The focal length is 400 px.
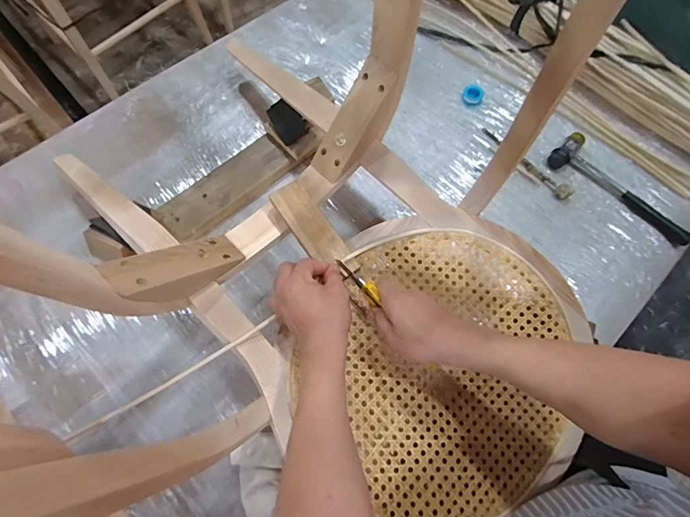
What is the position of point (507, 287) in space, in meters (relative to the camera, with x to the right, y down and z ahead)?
(0.236, 0.042, 0.573)

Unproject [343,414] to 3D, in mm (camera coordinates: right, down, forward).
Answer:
(-2, 162, 416)

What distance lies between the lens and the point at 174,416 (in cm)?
61.3

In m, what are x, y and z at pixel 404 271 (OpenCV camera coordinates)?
(0.088, 0.019, 0.583)

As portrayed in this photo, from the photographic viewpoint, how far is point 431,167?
2.517ft

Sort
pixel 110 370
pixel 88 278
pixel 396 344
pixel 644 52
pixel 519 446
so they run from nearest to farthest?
pixel 88 278
pixel 396 344
pixel 519 446
pixel 110 370
pixel 644 52

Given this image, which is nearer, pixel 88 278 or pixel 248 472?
pixel 88 278

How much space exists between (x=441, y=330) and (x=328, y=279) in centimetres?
15.7

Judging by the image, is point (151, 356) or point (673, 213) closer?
point (151, 356)

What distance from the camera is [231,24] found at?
1.719 metres

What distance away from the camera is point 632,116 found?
2.552 feet

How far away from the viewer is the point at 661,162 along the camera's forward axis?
75.6 cm

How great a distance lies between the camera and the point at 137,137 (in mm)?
817

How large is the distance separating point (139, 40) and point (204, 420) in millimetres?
1763

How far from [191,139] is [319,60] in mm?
326

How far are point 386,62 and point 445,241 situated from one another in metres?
0.259

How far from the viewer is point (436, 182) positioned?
2.481ft

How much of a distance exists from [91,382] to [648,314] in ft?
5.532

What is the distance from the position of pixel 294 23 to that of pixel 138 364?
792 mm

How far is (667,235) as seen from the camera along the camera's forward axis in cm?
70.6

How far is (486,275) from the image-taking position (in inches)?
22.70

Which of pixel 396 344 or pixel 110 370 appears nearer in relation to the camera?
pixel 396 344

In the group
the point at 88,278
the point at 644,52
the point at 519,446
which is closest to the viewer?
the point at 88,278
